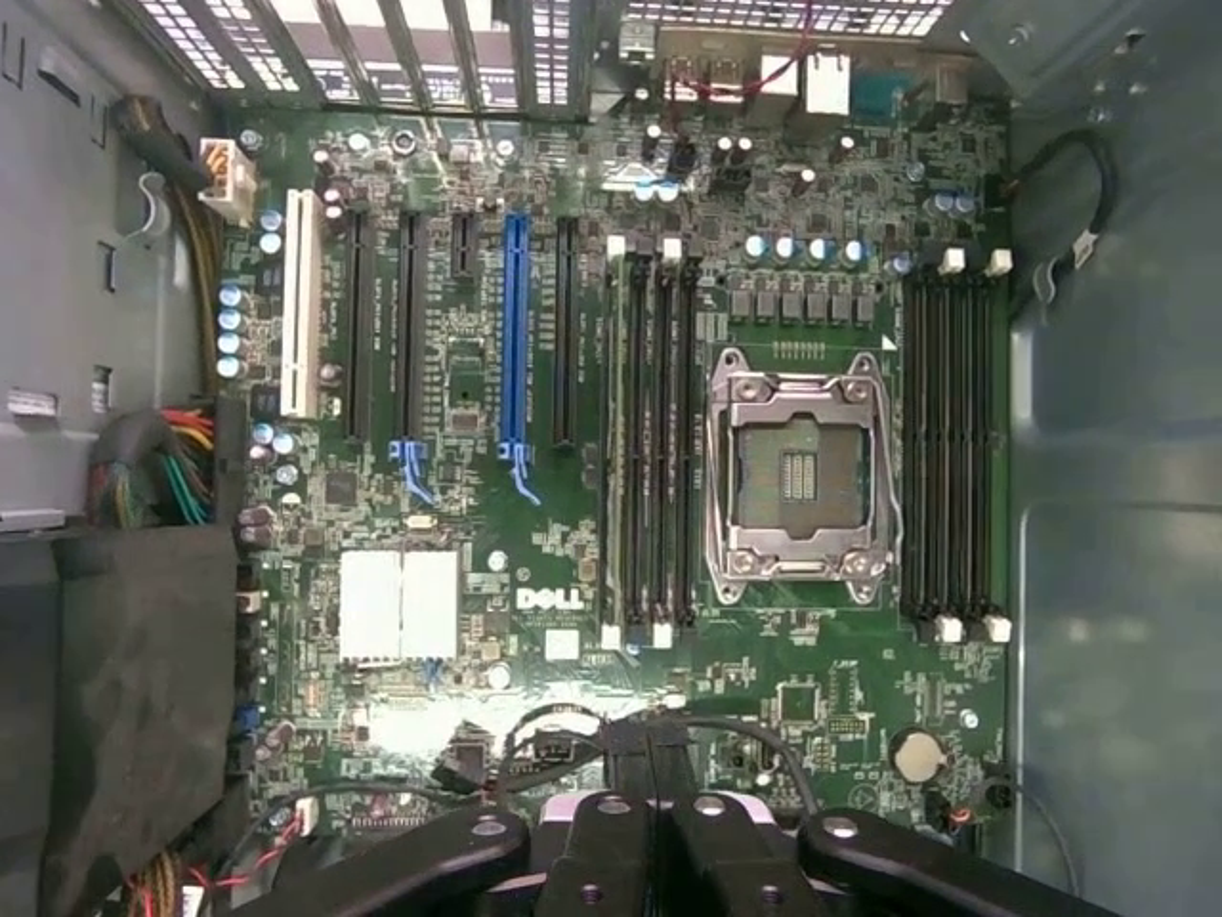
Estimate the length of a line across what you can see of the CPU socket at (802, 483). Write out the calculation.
Actual span ≈ 8.3 cm
Edge pixels: (802, 375), (802, 579)
Apparent span = 579 - 375 = 204 px
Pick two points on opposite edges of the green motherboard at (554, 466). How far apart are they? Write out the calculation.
Actual span ≈ 30.9 cm
Edge pixels: (248, 469), (1004, 463)
Apparent span = √((1004 - 248)² + (469 - 463)²) = 756 px
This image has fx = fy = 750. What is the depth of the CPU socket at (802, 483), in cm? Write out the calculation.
Depth = focal length · actual span / apparent span = 750 · 8.3 / 204 = 30.5 cm
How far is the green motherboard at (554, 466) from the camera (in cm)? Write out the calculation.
Depth = focal length · actual span / apparent span = 750 · 30.9 / 756 = 30.7 cm
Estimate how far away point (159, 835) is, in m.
0.226
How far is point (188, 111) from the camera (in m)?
0.282
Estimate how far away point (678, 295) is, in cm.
30.6
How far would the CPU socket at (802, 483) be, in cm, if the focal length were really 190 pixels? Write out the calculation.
Depth = focal length · actual span / apparent span = 190 · 8.3 / 204 = 7.7 cm
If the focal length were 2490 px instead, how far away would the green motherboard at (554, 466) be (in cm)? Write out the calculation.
Depth = focal length · actual span / apparent span = 2490 · 30.9 / 756 = 101.8 cm
